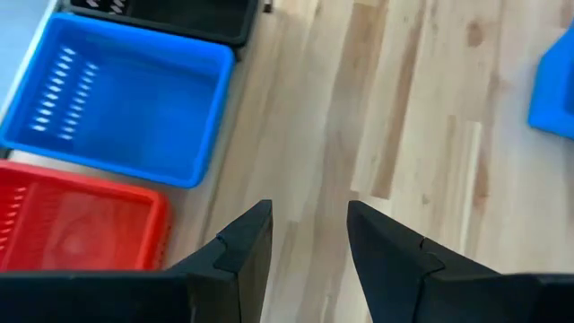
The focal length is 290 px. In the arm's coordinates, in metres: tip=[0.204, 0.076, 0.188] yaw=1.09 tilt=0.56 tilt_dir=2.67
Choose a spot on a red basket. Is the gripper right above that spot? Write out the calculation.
Red basket: at (81, 224)
Spot straight below the gripper: (300, 222)
Gap right in the image ≈ -0.214 m
Gap up in the image ≈ -0.005 m
Image right, in the arm's axes = (cos(yaw), sin(yaw)) = (cos(1.09), sin(1.09)) = (0.462, 0.887)
Image up, in the arm's axes = (-sin(yaw), cos(yaw)) = (-0.887, 0.462)
Move = gap right × image right + gap up × image up = -0.214 × (0.462, 0.887) + (-0.005) × (-0.887, 0.462) = (-0.094, -0.192) m
New position = tip + move = (0.204, 0.076) + (-0.094, -0.192) = (0.110, -0.116) m
Distance to move = √((-0.094)² + (-0.192)²) = 0.214 m
Lined up (within 0.02 m)? 0.214 ≥ 0.02, so no
